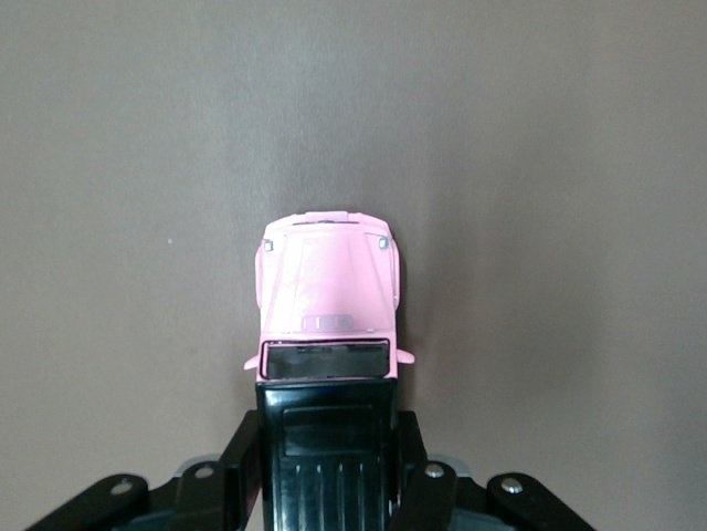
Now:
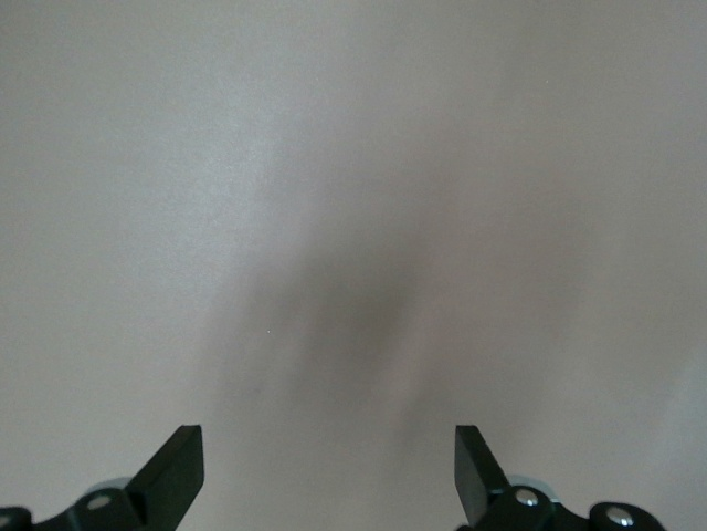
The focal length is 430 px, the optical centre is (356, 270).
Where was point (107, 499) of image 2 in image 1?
on the gripper
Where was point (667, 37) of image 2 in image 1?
out of view
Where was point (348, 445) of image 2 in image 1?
hidden
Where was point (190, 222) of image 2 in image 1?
out of view
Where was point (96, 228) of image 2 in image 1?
out of view
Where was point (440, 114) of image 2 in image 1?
out of view
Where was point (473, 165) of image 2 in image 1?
out of view
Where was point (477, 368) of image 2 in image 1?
[597, 178]
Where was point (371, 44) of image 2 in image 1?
out of view
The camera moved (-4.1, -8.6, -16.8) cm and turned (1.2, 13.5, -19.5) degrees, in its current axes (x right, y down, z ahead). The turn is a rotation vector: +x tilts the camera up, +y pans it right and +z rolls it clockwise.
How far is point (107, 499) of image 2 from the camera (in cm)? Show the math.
Same point in image 1: it moves with the camera, so can't triangulate
Depth ≈ 10.5 cm
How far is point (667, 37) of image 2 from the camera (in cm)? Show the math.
Same point in image 1: out of view, so can't triangulate
Depth ≈ 34.6 cm
